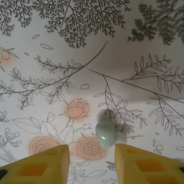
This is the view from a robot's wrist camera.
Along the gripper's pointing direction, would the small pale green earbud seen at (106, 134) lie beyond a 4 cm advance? no
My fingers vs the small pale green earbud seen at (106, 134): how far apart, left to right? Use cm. 1.0 cm right
